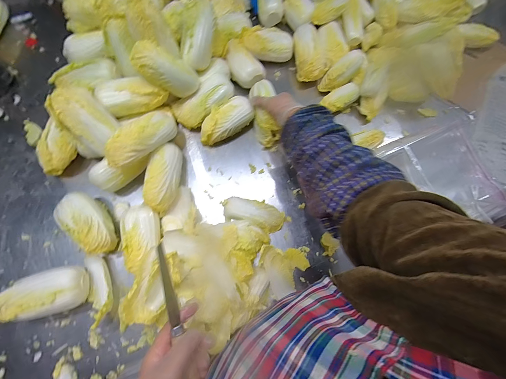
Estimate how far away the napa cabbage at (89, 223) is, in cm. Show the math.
Opposite edges: (62, 197), (115, 249)
Actual size ≈ 15.0 cm
Size in the image = √((115 - 62)² + (249 - 197)²) = 74 px
Focal length ≈ 230 px
Depth = focal length · actual size / size in the image = 230 · 15.0 / 74 = 46.6 cm
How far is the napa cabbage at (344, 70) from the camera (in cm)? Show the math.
Opposite edges: (321, 92), (363, 52)
Actual size ≈ 14.6 cm
Size in the image = √((363 - 321)² + (92 - 52)²) = 58 px
Depth = focal length · actual size / size in the image = 230 · 14.6 / 58 = 57.9 cm
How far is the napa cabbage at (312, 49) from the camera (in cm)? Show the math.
Opposite edges: (307, 23), (313, 81)
Actual size ≈ 15.4 cm
Size in the image = √((313 - 307)² + (81 - 23)²) = 58 px
Depth = focal length · actual size / size in the image = 230 · 15.4 / 58 = 61.1 cm
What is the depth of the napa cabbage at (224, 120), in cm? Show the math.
Opposite edges: (200, 138), (252, 108)
Actual size ≈ 14.4 cm
Size in the image = √((252 - 200)² + (138 - 108)²) = 60 px
Depth = focal length · actual size / size in the image = 230 · 14.4 / 60 = 55.2 cm
